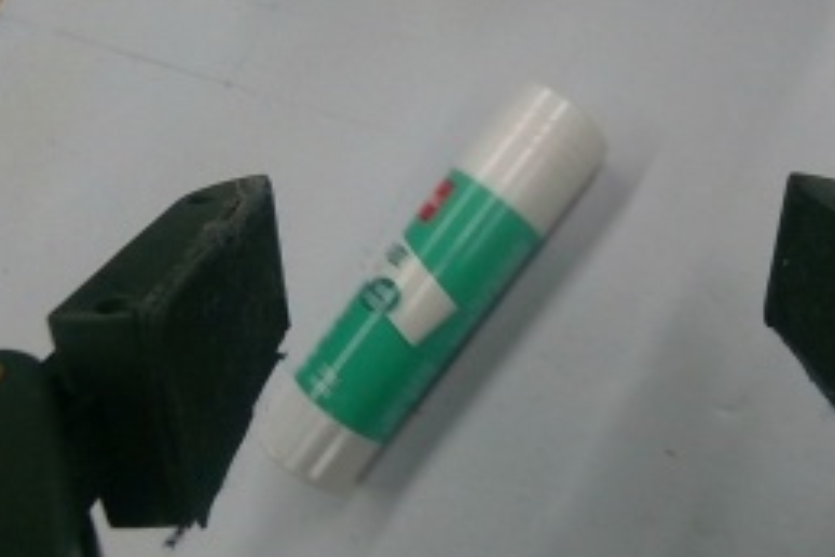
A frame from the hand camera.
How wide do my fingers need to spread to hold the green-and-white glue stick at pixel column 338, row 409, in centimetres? roughly 2.4 cm
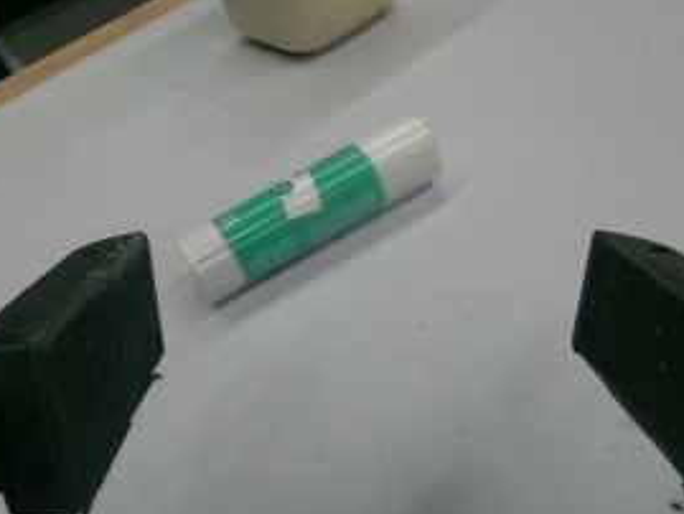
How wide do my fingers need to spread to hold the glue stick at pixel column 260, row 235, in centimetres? roughly 2.2 cm
